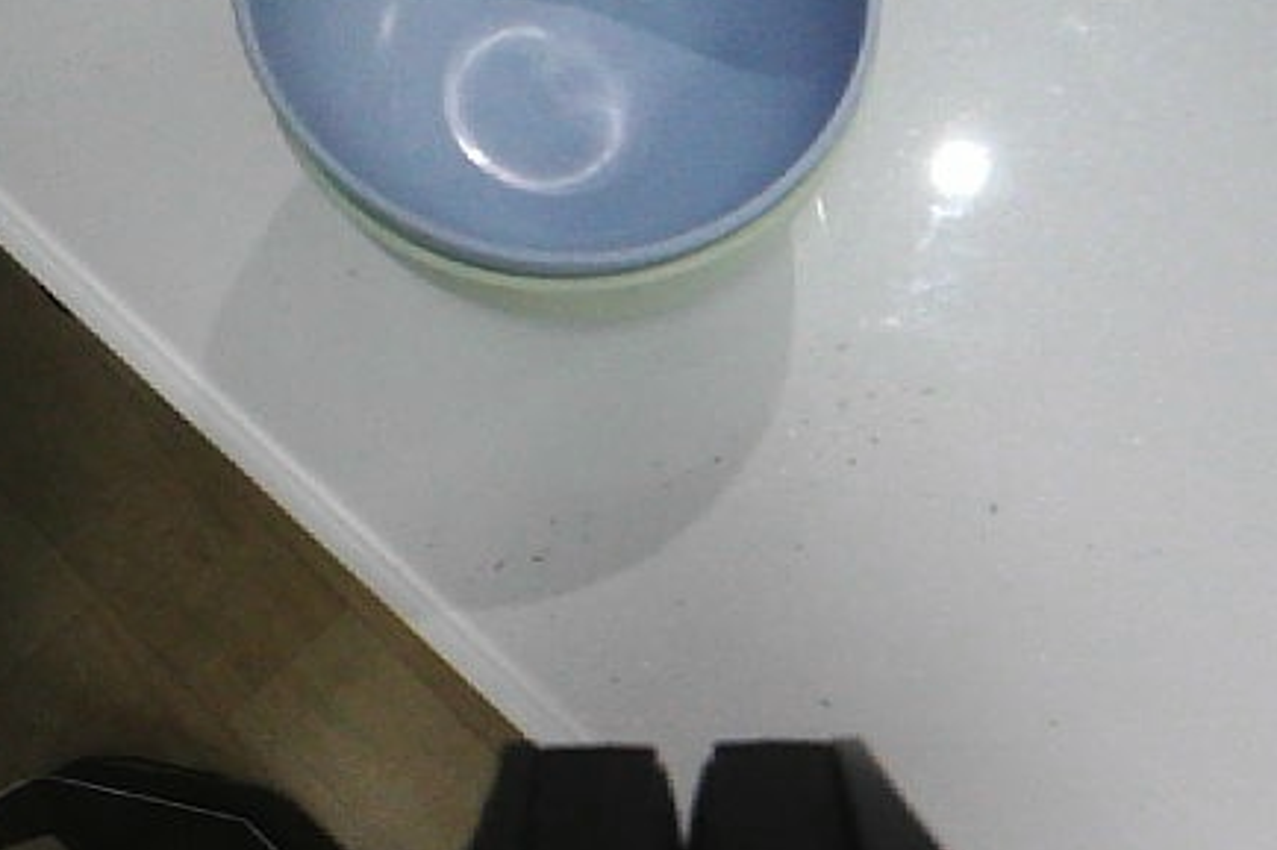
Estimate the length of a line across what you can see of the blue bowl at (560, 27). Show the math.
Physical size ≈ 13.0 cm
Edge pixels: (242, 35), (872, 35)
Size in pixels = 872 - 242 = 630 px
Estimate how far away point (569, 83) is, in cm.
36.6
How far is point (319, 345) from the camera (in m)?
0.35
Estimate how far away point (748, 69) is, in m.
0.35
